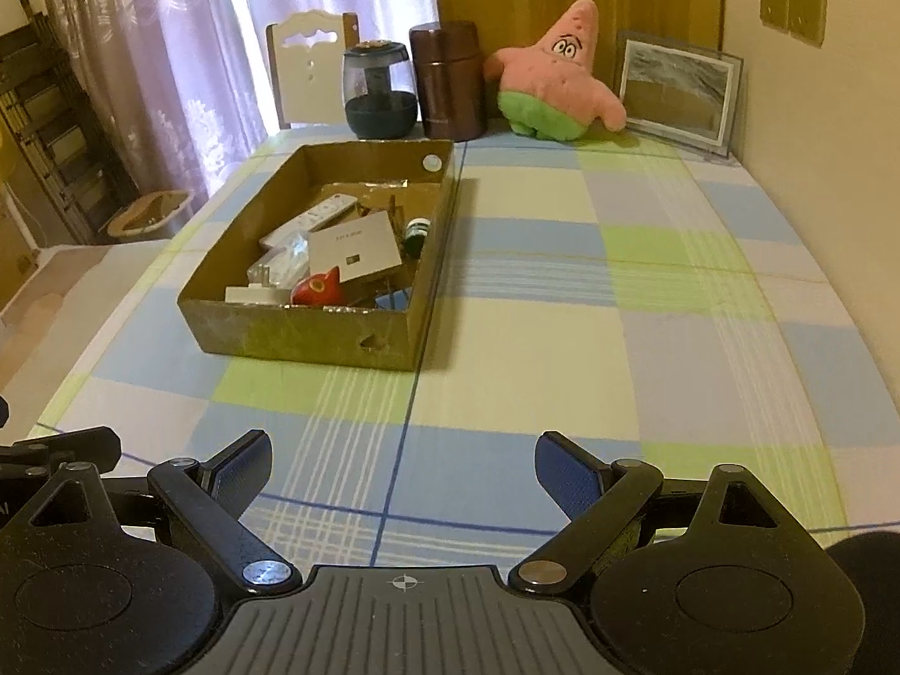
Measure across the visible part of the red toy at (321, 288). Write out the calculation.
Physical size ≈ 4.0 cm
Opposite edges: (290, 294), (339, 285)
Size in pixels = √((339 - 290)² + (294 - 285)²) = 50 px
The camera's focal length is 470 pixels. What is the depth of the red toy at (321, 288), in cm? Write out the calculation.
Depth = focal length · physical size / size in pixels = 470 · 4.0 / 50 = 37.6 cm
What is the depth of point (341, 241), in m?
0.451
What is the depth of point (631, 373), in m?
0.342
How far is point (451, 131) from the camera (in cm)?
70.6
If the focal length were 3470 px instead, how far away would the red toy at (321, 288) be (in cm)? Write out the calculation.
Depth = focal length · physical size / size in pixels = 3470 · 4.0 / 50 = 277.6 cm
